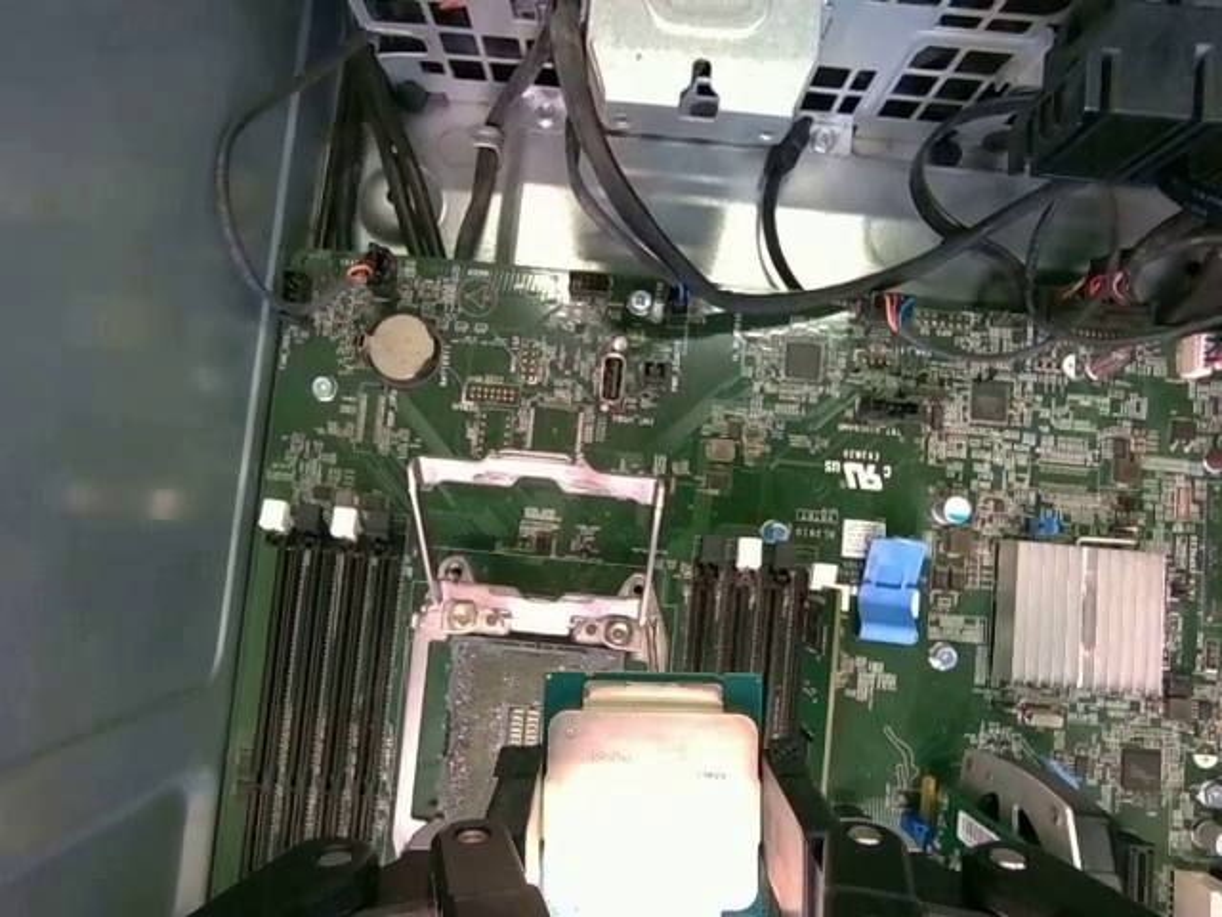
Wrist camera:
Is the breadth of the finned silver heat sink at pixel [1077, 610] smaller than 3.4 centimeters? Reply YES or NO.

NO

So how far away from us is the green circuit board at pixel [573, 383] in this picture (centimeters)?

23.3 centimeters

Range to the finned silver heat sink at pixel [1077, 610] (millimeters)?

216 millimeters

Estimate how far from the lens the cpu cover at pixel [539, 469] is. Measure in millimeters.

228 millimeters

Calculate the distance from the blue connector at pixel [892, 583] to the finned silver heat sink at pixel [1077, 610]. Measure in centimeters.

5.2 centimeters

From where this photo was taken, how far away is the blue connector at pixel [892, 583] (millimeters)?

225 millimeters

